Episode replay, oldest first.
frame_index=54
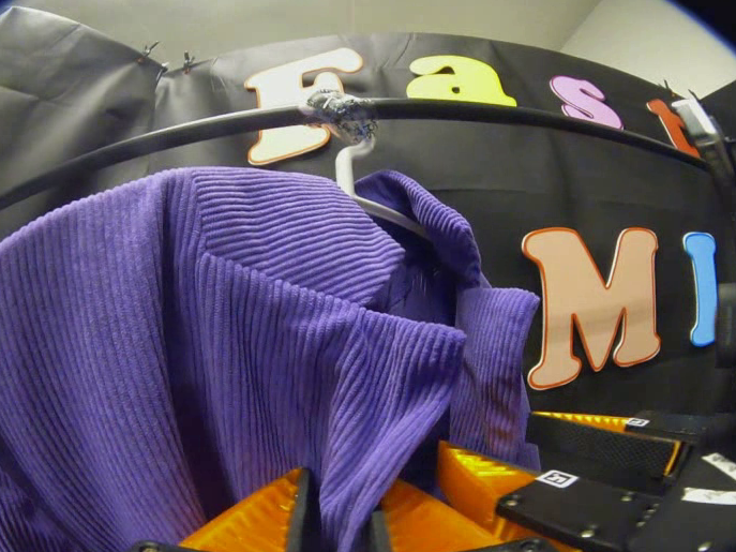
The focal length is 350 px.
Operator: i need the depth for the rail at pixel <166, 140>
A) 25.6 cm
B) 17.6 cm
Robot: B)
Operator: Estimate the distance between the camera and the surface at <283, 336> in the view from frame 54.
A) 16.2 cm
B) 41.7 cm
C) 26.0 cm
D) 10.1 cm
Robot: D)
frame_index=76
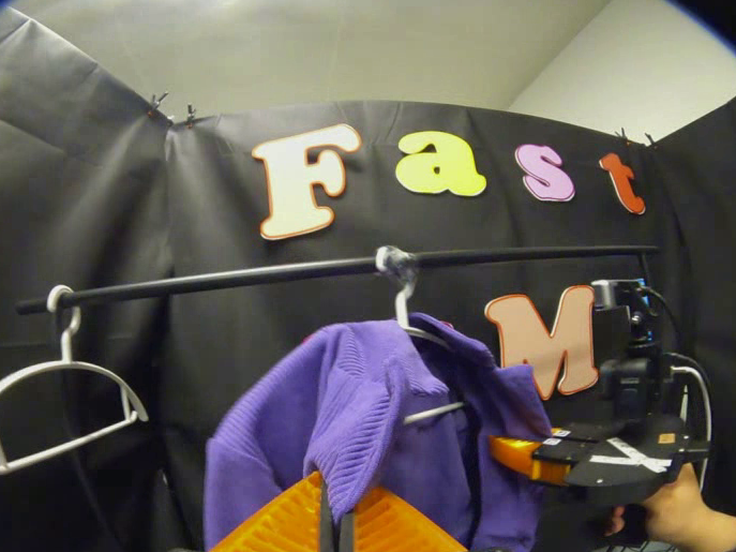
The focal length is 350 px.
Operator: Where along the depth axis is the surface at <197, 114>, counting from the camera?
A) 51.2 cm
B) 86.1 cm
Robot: B)
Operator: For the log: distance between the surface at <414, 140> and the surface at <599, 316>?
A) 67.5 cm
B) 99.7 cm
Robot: A)
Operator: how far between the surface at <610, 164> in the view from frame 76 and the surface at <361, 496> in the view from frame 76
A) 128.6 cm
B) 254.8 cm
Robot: A)
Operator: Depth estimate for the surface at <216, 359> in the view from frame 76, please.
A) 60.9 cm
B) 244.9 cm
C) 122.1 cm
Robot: A)
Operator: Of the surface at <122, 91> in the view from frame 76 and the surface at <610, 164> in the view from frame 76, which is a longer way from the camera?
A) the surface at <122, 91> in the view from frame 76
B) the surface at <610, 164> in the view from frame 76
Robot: B)
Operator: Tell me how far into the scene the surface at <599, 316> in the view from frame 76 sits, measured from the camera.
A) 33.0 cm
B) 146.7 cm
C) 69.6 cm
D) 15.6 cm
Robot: C)
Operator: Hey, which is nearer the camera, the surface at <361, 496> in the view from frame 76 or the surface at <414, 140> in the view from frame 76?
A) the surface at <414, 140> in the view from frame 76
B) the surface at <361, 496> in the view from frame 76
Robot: B)
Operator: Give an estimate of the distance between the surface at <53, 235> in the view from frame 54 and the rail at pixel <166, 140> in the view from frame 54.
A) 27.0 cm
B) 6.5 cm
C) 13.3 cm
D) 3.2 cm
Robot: C)
